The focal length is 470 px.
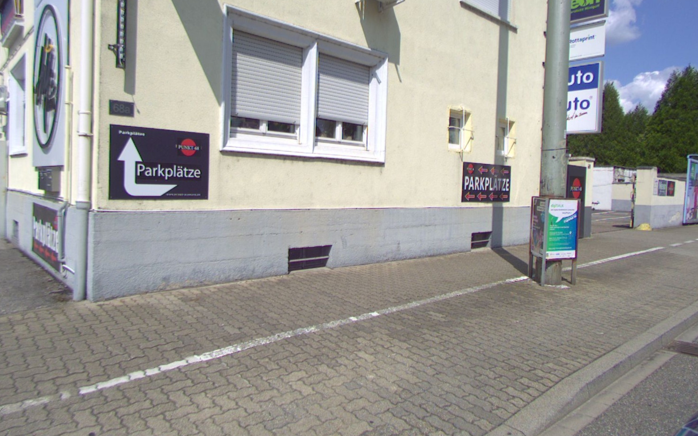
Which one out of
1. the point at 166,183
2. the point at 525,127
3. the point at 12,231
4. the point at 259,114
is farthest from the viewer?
the point at 525,127

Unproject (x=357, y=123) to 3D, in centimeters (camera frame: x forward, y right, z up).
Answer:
(835, 15, 162)

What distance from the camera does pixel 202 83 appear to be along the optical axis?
5.67 m

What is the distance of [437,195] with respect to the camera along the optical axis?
9186 millimetres

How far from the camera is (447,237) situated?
30.8 ft

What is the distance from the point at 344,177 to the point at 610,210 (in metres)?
28.2

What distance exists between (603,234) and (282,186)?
12118mm

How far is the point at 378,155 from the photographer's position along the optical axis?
26.3 feet

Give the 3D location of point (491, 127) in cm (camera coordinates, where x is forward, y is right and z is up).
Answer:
(1038, 312, 192)

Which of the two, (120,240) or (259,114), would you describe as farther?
(259,114)

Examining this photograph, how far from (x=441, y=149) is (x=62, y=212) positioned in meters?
6.51

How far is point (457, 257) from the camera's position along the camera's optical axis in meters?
9.08

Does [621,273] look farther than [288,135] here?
Yes

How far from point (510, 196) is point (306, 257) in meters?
6.06

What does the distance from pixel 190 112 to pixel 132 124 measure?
743 mm

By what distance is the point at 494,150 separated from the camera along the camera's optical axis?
34.5ft

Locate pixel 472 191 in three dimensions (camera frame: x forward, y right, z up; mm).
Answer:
(9903, 2550, 542)

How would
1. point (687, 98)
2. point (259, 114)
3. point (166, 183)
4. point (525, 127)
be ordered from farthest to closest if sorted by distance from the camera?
point (687, 98), point (525, 127), point (259, 114), point (166, 183)

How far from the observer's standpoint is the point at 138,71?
514cm

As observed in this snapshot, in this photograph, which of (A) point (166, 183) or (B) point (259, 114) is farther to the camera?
(B) point (259, 114)

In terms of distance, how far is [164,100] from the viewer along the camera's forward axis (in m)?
5.39

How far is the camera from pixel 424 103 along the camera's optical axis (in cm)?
869

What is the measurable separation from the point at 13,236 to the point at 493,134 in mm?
10450
